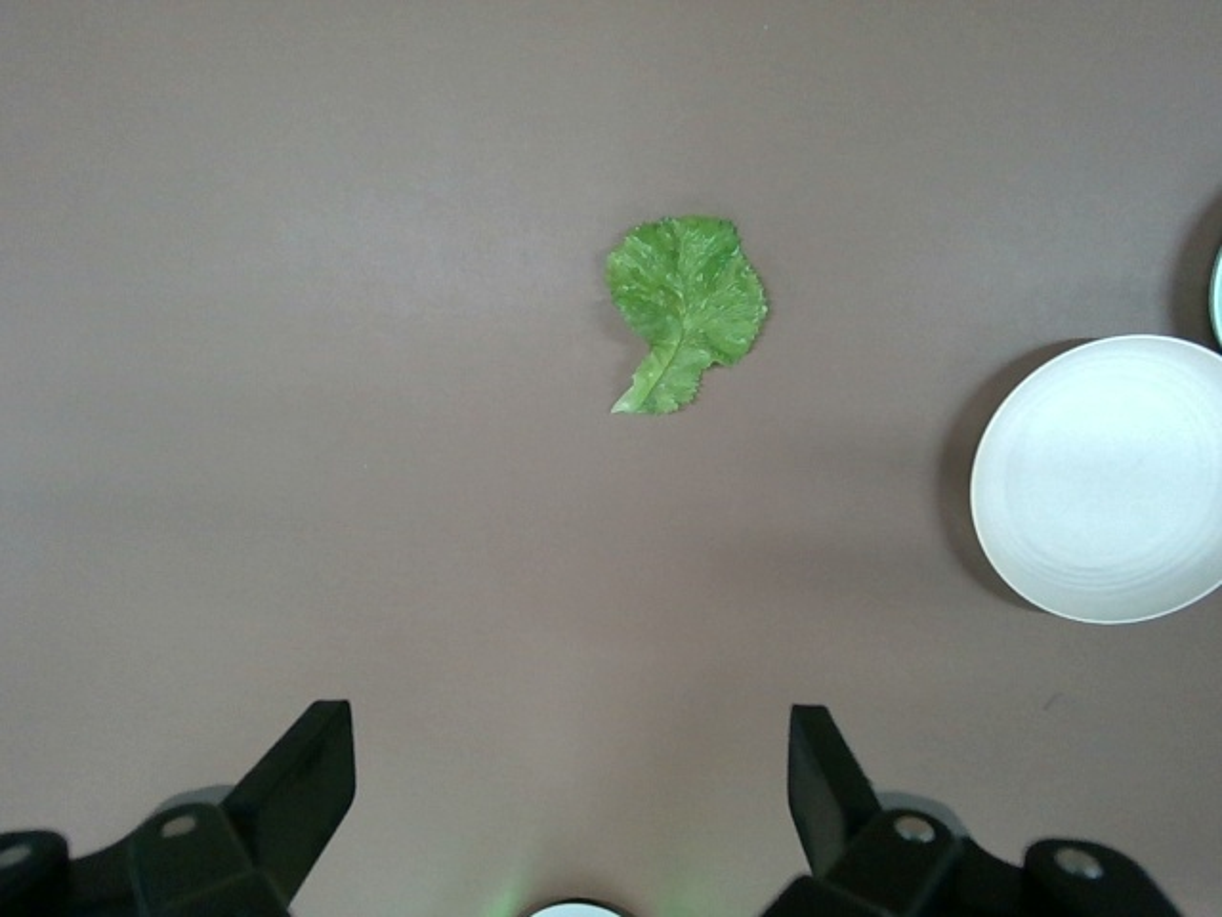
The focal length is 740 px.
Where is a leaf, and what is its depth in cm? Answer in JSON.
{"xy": [684, 285], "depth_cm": 58.3}
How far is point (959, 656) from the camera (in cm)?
62.7
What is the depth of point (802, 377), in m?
0.597
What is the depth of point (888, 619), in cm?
62.7
